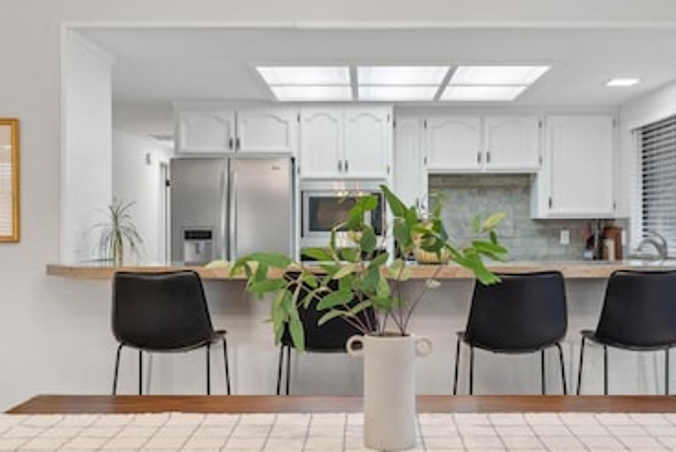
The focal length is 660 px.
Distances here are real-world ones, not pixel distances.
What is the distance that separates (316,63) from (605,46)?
5.33 ft

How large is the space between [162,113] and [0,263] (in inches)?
99.4

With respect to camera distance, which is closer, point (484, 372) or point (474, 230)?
point (474, 230)

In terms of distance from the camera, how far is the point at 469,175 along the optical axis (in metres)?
5.53

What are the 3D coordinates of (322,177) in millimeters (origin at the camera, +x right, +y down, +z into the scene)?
(-113, -373, 5082)

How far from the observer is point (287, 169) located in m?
4.92

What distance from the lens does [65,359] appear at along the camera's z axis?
3.29 m

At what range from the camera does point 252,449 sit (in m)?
1.40

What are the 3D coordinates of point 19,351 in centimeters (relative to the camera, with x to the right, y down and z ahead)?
(-154, 61, 329)

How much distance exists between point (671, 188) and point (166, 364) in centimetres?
349

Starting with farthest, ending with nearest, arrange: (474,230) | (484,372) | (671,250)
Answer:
1. (671,250)
2. (484,372)
3. (474,230)

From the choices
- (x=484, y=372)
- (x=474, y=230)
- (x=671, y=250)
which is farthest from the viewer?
(x=671, y=250)

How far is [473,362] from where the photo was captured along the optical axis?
299 cm

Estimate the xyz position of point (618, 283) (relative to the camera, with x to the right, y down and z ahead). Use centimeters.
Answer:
(114, 24, 262)

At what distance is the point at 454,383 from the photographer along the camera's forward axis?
2.96m

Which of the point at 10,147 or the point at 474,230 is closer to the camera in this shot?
the point at 474,230

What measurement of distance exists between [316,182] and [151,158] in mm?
2349

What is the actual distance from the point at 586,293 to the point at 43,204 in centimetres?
268

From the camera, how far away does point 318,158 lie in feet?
16.6

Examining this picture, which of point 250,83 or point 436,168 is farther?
point 436,168

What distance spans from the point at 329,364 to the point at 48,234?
4.93ft

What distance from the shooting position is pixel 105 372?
3279 millimetres

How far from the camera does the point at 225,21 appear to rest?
326cm
